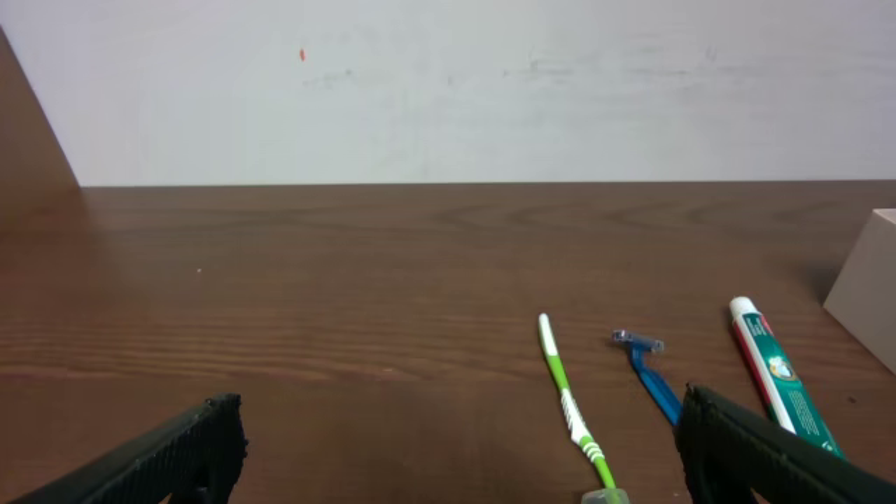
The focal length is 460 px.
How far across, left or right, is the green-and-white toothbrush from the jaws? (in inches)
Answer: 3.0 to the right
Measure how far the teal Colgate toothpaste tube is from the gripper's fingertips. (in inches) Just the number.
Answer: 11.2
